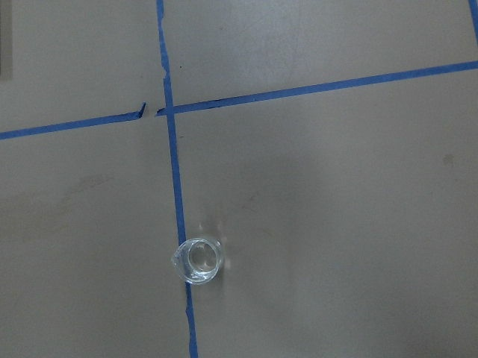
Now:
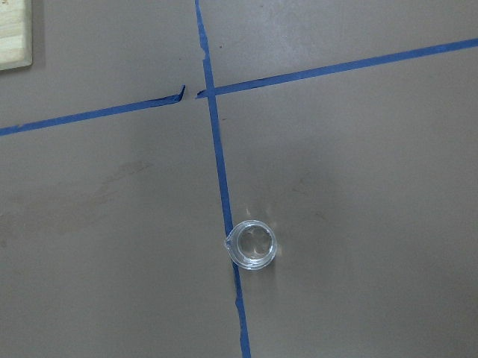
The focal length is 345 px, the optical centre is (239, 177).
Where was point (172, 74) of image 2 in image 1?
[134, 92]
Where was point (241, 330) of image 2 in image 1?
[190, 336]
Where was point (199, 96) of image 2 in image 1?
[158, 114]
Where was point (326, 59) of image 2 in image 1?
[279, 83]
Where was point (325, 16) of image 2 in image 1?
[280, 40]
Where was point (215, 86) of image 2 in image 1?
[174, 104]
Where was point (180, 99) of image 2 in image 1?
[140, 116]
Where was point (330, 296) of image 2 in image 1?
[272, 307]
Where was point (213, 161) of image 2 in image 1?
[169, 177]
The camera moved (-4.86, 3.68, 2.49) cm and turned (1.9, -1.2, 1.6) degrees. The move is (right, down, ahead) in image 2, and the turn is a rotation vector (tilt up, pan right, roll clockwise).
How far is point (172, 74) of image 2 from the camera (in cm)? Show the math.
Match in image 1: (134, 92)
Lens distortion: small
Corrected for the turn = (134, 92) rotated by (-1.9, 1.2, -1.6) degrees = (140, 107)
Parallax in y = 107 - 74 = 33 px
Pixels from centre = 107 - 177 = -70 px
Depth = (focal length * move down - pixels from centre * move ahead) / parallax = (345 * 3.68 - (-70) * 2.49) / 33 = (1269.6 - (-174.3)) / 33 = 1443.9 / 33 = 43.8 cm
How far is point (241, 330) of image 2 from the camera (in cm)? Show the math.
Match in image 1: (190, 336)
Lens distortion: small
Corrected for the turn = (190, 336) rotated by (-1.9, 1.2, -1.6) degrees = (201, 351)
Parallax in x = 201 - 241 = -40 px
Pixels from centre = 201 - 239 = -38 px
Depth = (focal length * move right - pixels from centre * move ahead) / parallax = (345 * (-4.86) - (-38) * 2.49) / (-40) = (-1676.7 - (-94.62)) / (-40) = -1582.08 / (-40) = 39.6 cm
